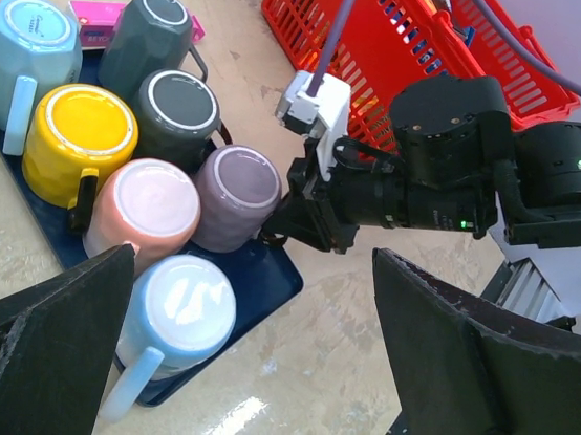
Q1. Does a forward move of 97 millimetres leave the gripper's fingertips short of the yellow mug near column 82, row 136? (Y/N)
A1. Y

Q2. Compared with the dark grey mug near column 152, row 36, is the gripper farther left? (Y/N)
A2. N

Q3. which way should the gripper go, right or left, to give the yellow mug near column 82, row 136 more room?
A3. Right

